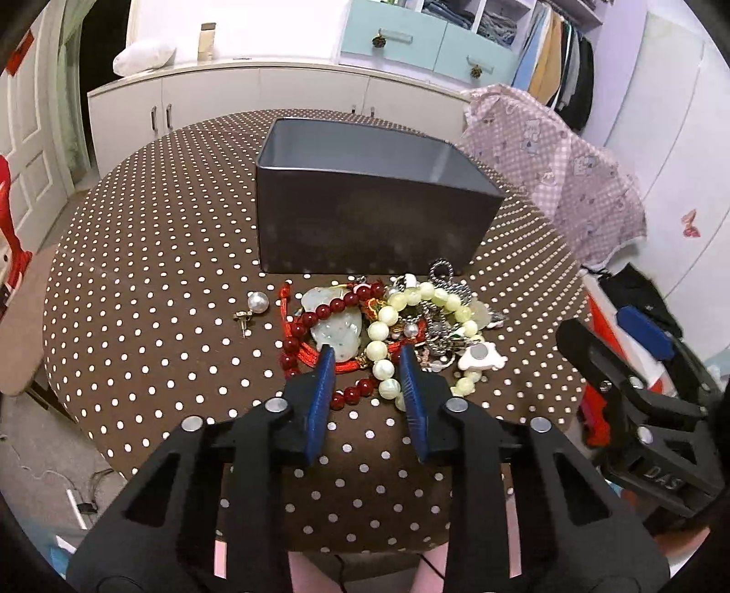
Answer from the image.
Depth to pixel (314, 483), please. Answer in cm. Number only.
9.0
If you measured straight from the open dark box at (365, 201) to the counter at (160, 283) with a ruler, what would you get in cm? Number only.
12.7
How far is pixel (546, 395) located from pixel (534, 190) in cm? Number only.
74.4
